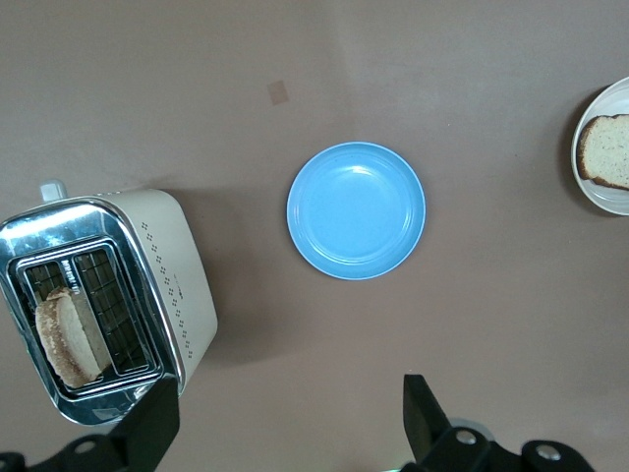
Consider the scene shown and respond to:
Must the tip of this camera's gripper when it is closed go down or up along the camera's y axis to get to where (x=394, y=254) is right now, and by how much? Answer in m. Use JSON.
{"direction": "up", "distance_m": 0.041}

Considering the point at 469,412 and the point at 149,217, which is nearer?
the point at 149,217

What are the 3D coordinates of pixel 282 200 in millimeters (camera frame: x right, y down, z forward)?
(-52, -59, 564)

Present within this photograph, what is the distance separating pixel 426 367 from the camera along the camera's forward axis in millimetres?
619

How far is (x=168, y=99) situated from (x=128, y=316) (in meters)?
0.302

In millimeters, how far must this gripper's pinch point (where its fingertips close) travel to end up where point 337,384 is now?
491

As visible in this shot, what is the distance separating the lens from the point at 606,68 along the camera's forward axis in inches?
21.25

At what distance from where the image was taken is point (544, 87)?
0.543 m

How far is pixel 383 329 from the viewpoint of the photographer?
1.985ft

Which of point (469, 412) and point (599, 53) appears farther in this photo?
point (469, 412)

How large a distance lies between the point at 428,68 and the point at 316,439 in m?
0.609

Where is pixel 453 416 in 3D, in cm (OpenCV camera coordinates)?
(22.9, 29.7, 63.6)

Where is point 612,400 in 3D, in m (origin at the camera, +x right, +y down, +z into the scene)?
(0.497, 0.270, 0.637)

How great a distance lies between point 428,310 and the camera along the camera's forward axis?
0.601 metres

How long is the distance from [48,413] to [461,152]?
772mm

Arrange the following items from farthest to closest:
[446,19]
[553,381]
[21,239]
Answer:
[553,381], [446,19], [21,239]

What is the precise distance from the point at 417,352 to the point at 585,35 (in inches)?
20.56

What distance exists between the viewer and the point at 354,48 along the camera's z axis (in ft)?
1.734

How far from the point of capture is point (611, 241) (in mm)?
586

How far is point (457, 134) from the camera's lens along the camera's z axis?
55.3 centimetres

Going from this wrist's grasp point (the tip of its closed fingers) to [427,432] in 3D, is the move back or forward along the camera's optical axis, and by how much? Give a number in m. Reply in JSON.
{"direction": "back", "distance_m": 0.049}

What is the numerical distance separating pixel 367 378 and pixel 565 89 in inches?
20.74

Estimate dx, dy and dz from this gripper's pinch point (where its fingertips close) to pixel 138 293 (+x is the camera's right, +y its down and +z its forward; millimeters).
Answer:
(-180, -6, 237)

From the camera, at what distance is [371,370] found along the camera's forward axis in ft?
2.027

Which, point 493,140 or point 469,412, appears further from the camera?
point 469,412

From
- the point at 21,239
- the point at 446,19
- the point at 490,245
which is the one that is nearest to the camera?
the point at 21,239

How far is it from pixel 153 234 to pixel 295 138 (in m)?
0.238
